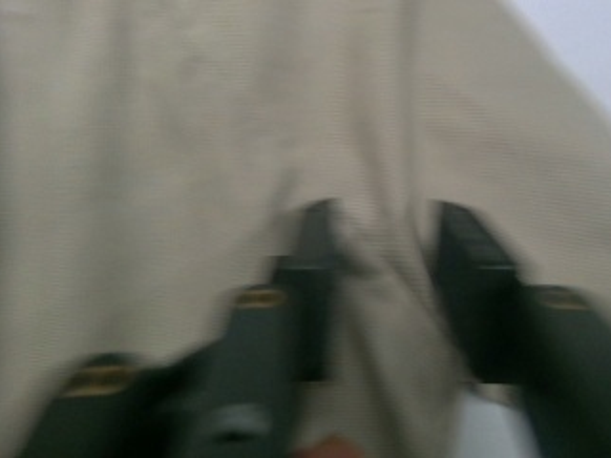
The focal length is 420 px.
Find which of point 443,268 and point 375,166 lies farther from the camera. Reply in plain English.
=> Point 375,166, by depth.
Where along the depth axis is point 119,180, counting from the camera, in meters? Round it. Reply in plain English.
=> Somewhere near 0.12 m.
How far from point 119,180 is point 279,92, in meters? Round it. Reply in plain English.
=> Roughly 0.06 m in a straight line.
Find the depth of point 285,313. Give it in meters. Round it. Reply in plain English.
=> Roughly 0.07 m from the viewpoint.
How far does point 279,92 lie from the point of view of this shot, in meters? Round it. Reply in plain English.
=> 0.13 m from the camera.
Which is farther from the spot the photo was taken from, point 279,111 or point 165,399? Reply in plain English.
=> Farther: point 279,111
